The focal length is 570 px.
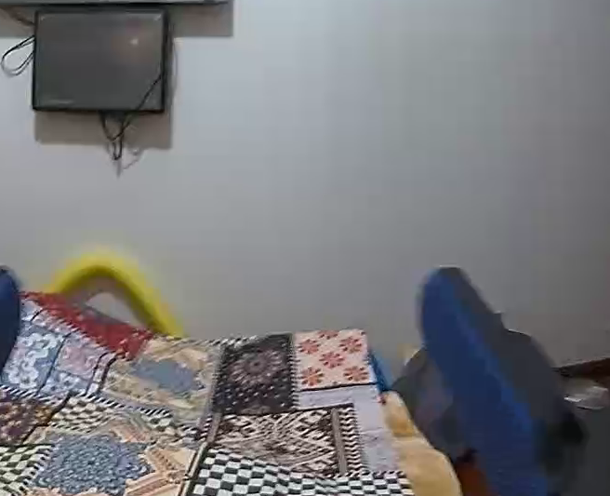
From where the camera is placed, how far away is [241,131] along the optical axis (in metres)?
1.623

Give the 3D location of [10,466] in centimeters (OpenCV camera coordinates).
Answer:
(-32.8, 27.7, 58.4)

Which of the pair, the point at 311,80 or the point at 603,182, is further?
the point at 603,182

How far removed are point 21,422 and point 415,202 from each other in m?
1.310

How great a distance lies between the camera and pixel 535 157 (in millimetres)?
1767

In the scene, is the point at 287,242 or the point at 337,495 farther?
the point at 287,242

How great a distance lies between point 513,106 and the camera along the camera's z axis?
1716mm

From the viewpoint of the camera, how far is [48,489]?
1.787 feet

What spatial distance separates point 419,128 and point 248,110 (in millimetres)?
519

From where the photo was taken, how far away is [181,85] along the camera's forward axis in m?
1.569

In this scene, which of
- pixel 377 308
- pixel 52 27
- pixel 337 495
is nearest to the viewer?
pixel 337 495

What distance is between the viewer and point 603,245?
6.200 feet

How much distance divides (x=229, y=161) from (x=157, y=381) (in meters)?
0.850

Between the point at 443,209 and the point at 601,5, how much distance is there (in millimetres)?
919

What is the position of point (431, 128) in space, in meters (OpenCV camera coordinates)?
(0.390, -0.347, 1.694)

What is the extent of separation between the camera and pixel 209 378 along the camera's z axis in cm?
100.9

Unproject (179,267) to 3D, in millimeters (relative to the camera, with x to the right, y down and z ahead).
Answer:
(-370, 63, 1696)

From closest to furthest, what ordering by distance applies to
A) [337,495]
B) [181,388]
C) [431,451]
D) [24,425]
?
[337,495], [24,425], [431,451], [181,388]

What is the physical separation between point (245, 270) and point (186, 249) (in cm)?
18.5

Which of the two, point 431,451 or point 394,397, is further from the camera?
point 394,397

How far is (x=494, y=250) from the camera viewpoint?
71.69 inches

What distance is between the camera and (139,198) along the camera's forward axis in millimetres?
1634

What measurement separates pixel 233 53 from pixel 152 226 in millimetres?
561
